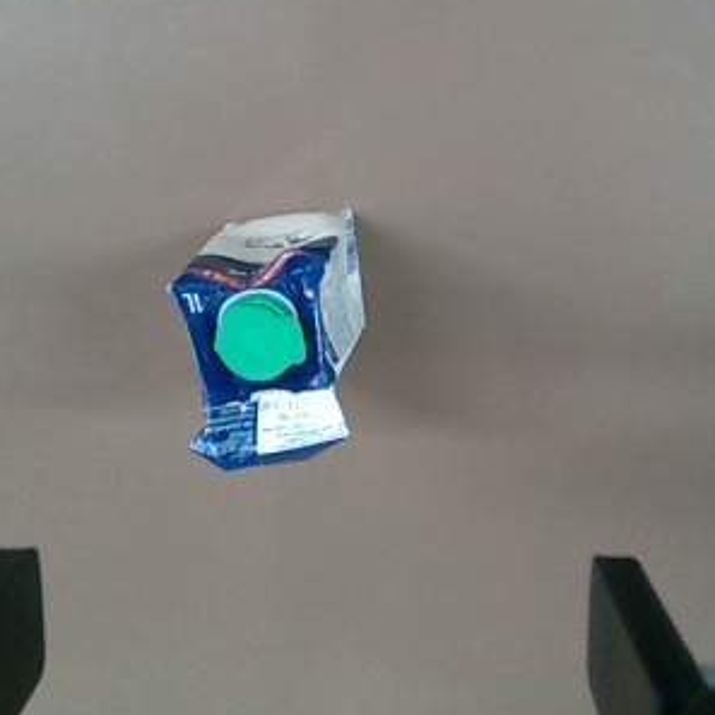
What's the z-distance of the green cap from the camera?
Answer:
34.6 cm
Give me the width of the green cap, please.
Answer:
3.4 cm
